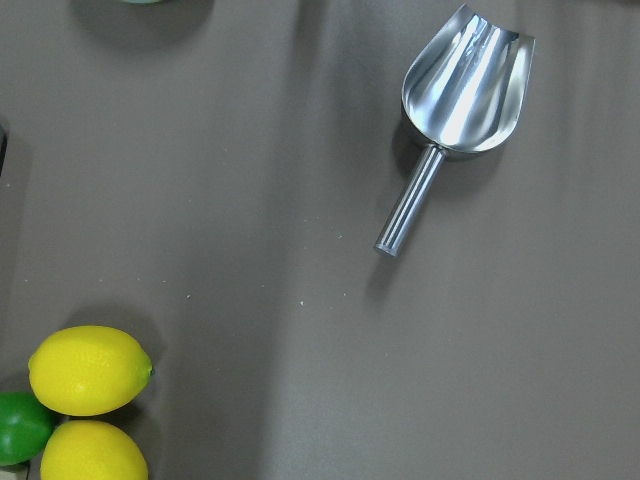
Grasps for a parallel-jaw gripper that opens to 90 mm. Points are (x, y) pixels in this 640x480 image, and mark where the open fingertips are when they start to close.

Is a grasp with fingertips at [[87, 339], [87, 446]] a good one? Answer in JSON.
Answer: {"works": false, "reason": "finger_hits_object"}

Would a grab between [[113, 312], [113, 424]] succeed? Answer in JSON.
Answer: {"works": true}

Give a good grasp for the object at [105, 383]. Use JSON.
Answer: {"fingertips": [[91, 424], [101, 312]]}

